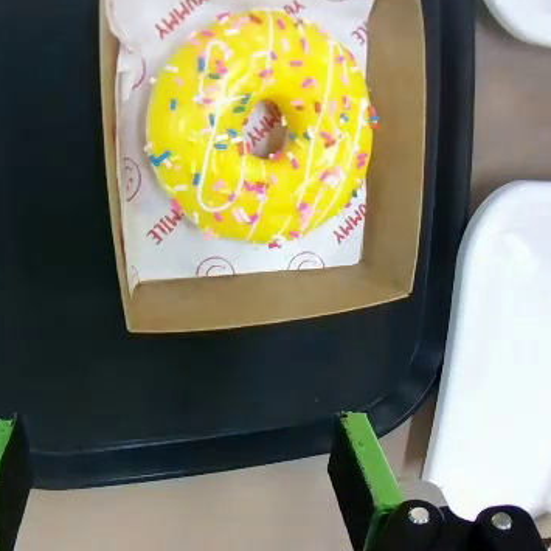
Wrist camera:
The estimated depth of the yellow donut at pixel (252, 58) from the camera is 19.5 centimetres.
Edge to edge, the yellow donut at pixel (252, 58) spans 8.8 centimetres.
